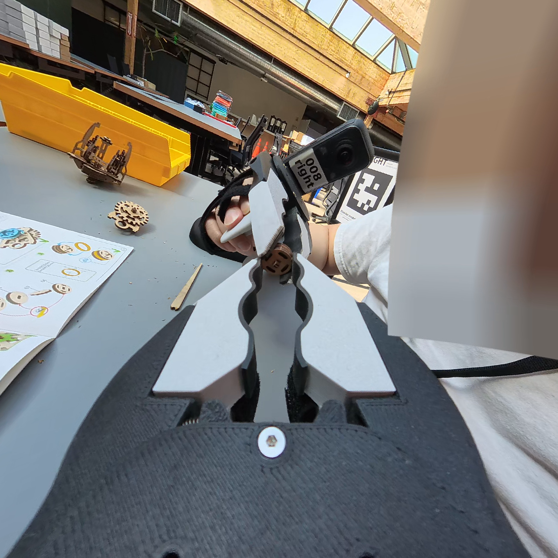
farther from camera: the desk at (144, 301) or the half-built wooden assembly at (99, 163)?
the half-built wooden assembly

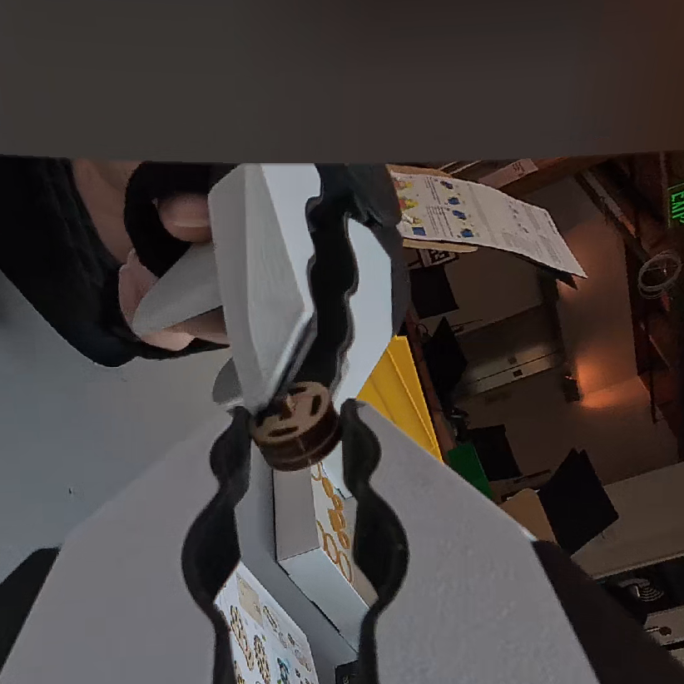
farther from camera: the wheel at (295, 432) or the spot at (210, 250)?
the spot at (210, 250)

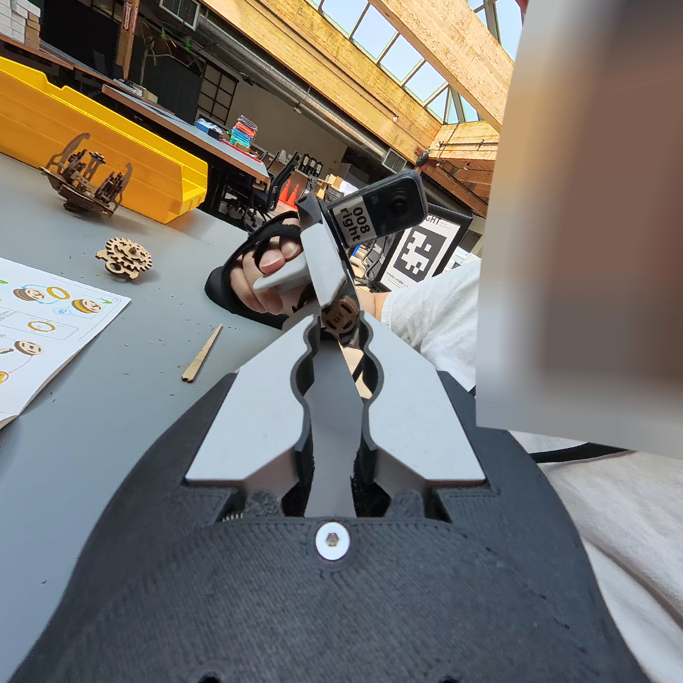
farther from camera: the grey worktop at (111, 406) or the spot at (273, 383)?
the grey worktop at (111, 406)

